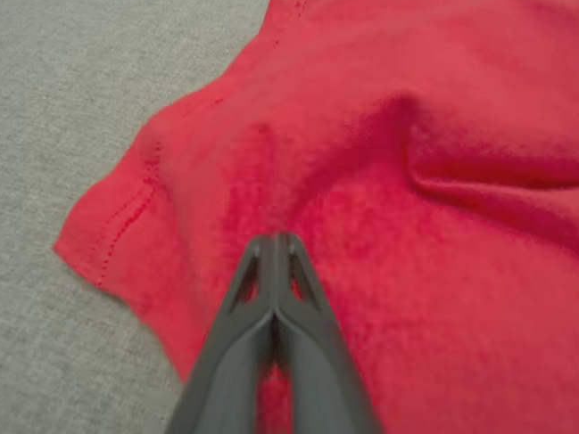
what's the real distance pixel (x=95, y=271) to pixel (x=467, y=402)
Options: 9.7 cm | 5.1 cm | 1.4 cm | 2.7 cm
9.7 cm
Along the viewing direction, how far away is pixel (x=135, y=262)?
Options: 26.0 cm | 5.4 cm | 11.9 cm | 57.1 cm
11.9 cm
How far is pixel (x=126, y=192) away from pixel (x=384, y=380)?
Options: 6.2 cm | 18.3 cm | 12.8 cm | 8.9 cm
8.9 cm
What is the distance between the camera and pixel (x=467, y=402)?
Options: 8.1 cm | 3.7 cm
8.1 cm
